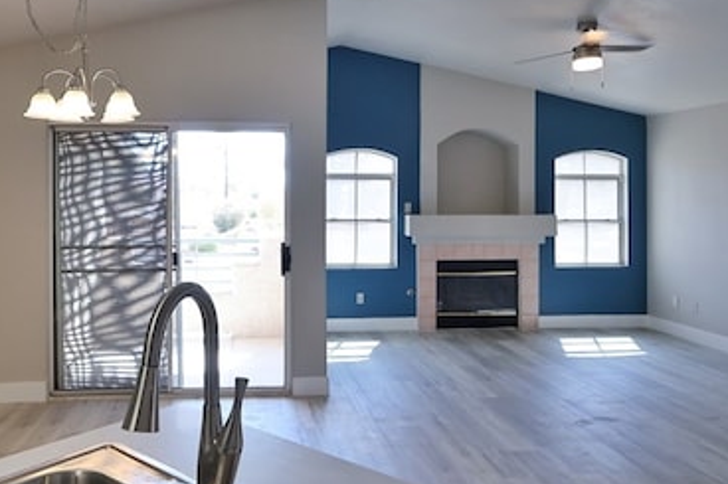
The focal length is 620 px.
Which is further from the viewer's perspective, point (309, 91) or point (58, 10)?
point (309, 91)

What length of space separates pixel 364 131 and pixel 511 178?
1883 millimetres

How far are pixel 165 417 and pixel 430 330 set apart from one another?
5.81 metres

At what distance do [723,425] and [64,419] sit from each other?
14.2ft

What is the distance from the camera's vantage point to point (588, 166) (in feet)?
25.6

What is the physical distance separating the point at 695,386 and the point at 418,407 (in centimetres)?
235

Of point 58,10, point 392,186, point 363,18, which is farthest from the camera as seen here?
point 392,186

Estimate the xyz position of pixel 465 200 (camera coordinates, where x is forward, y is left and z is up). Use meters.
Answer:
(7.72, -1.19, 0.52)

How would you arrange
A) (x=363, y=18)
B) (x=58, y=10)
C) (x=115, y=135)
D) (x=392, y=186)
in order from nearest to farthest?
1. (x=58, y=10)
2. (x=115, y=135)
3. (x=363, y=18)
4. (x=392, y=186)

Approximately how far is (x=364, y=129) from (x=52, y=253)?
156 inches

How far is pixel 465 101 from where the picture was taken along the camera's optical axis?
735cm

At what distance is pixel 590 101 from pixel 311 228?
452cm

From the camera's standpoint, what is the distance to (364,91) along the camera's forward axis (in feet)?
23.3

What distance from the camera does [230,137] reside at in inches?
182

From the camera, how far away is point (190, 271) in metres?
4.86

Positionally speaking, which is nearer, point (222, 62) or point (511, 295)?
point (222, 62)

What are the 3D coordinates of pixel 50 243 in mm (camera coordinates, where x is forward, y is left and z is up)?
(4159, 2252, -17)

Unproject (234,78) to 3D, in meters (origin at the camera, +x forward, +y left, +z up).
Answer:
(4.39, 0.96, 1.21)

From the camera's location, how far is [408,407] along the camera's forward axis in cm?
455

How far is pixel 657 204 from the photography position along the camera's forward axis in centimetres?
762

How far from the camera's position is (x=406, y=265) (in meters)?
7.30

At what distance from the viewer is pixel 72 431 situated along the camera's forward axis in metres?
3.74

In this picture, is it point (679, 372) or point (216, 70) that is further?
point (679, 372)
